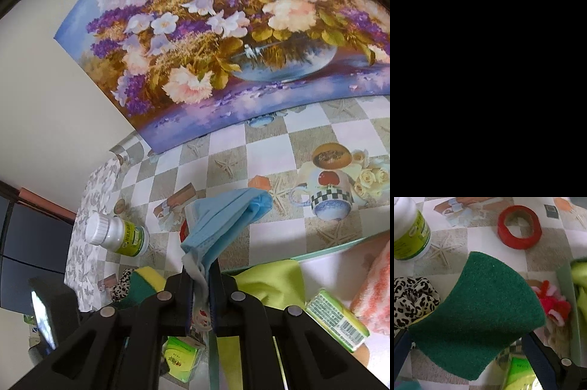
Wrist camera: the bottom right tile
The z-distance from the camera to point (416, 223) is 11.7 centimetres.
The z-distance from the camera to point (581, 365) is 14.1 centimetres.
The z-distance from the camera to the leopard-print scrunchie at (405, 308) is 11.9 centimetres.
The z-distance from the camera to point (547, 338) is 15.0 centimetres.
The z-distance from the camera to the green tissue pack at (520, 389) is 11.7 centimetres.
